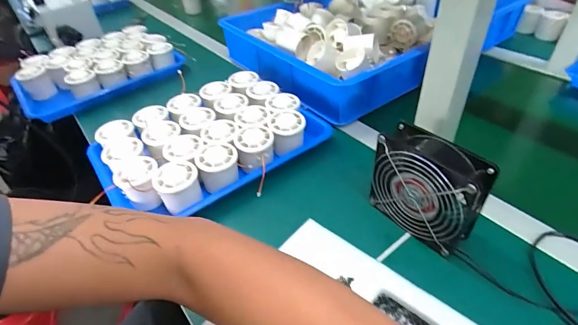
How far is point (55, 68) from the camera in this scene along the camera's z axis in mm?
749

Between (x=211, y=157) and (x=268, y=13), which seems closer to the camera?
(x=211, y=157)

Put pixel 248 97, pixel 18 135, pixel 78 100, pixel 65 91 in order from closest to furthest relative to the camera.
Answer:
1. pixel 248 97
2. pixel 78 100
3. pixel 65 91
4. pixel 18 135

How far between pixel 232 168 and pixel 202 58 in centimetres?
51.2

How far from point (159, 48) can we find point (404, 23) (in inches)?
21.12

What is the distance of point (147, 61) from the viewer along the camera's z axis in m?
0.73

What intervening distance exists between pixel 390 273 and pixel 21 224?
0.31 m

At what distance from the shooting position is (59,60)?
2.558 feet

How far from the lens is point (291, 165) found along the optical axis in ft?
1.70

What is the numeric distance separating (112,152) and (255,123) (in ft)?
0.69

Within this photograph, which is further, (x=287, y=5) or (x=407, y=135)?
(x=287, y=5)

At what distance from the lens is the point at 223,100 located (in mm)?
578

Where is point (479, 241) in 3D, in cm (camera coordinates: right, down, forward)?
(22.4, 9.3, 39.7)

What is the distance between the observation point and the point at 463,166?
1.169 feet

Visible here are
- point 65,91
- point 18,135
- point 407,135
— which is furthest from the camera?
point 18,135

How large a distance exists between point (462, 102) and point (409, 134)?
8.8cm

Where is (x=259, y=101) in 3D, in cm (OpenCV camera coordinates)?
(-4.9, -10.3, 56.7)

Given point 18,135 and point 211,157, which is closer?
point 211,157

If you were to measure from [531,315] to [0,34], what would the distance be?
2249 millimetres

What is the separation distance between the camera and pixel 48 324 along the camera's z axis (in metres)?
0.78

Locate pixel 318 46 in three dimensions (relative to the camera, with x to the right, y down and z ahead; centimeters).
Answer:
(5.7, -22.6, 66.1)

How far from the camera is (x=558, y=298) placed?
0.35m

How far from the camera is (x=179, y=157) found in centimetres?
46.5
